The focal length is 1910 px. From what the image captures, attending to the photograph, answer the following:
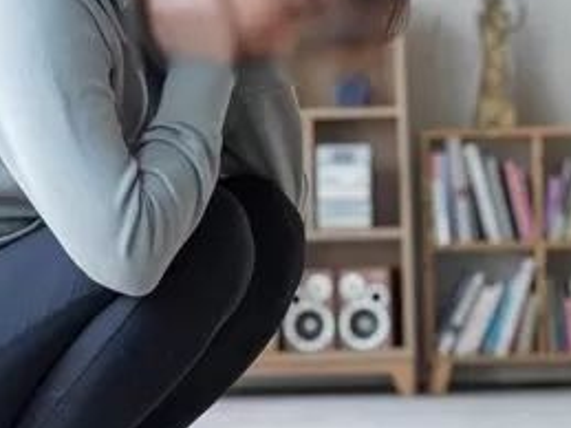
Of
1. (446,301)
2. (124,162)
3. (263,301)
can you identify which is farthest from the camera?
(446,301)

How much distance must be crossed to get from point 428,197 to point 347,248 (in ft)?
1.14

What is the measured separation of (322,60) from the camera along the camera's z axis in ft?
5.03

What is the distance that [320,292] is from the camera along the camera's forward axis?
204 inches

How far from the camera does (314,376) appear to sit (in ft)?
17.9

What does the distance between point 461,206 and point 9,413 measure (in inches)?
146

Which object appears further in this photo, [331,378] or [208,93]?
[331,378]

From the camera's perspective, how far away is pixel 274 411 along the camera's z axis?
463cm

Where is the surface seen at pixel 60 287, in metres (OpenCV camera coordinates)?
(-0.18, 0.06, 1.55)

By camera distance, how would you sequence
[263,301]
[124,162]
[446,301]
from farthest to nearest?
[446,301], [263,301], [124,162]

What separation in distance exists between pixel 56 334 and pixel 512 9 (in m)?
4.10

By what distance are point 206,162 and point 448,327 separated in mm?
3757

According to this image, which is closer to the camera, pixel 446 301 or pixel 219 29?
pixel 219 29

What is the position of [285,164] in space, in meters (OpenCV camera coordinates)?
(0.00, -0.05, 1.77)

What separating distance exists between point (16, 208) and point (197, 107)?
0.19 meters

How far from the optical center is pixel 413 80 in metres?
5.56

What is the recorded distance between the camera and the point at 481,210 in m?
5.25

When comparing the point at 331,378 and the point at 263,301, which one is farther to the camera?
the point at 331,378

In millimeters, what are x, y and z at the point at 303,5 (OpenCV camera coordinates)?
(14, -161, 1474)

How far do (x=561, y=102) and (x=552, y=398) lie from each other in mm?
1014

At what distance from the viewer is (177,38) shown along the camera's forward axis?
1.59m

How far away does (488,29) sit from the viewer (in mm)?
5337

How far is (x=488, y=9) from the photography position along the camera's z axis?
5344 millimetres
